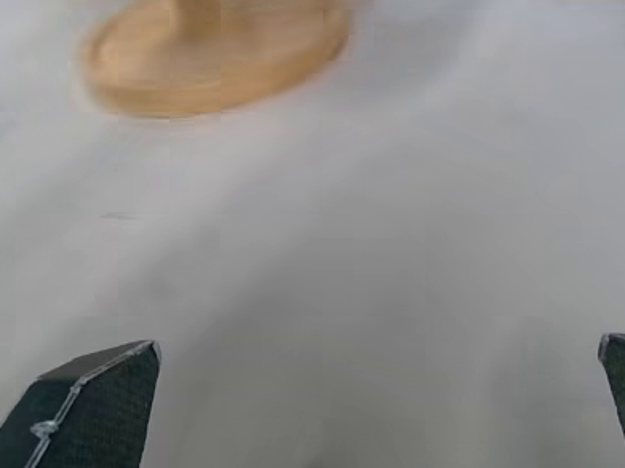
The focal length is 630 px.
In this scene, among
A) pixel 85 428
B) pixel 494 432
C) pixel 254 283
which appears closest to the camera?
pixel 85 428

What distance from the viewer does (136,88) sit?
0.256 metres

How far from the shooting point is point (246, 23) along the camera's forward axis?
280mm

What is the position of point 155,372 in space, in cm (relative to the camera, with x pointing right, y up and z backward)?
(-2.5, -2.2, -9.9)

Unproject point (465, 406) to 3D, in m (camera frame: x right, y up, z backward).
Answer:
(0.031, -0.034, -0.123)

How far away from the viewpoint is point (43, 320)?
16.4 cm

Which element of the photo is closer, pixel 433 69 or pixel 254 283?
pixel 254 283

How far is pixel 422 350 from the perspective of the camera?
136 millimetres

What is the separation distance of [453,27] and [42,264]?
0.181 meters

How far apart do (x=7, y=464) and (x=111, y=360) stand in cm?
2.4

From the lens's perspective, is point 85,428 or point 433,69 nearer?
point 85,428

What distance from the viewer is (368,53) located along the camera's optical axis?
0.254 m

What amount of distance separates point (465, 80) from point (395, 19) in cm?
6.2

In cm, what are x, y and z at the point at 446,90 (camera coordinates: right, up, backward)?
(4.7, 5.0, -22.4)

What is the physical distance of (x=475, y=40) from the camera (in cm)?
25.0

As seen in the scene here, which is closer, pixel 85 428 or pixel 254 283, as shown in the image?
pixel 85 428

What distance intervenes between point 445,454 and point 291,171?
0.110 metres

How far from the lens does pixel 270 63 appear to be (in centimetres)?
25.7

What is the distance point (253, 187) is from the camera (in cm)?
19.8

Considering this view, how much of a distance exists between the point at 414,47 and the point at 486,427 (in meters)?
0.175

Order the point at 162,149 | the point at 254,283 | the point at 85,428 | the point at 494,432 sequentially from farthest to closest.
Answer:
the point at 162,149 → the point at 254,283 → the point at 494,432 → the point at 85,428

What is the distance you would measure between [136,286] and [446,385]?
8.7 cm

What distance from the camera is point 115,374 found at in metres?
0.084
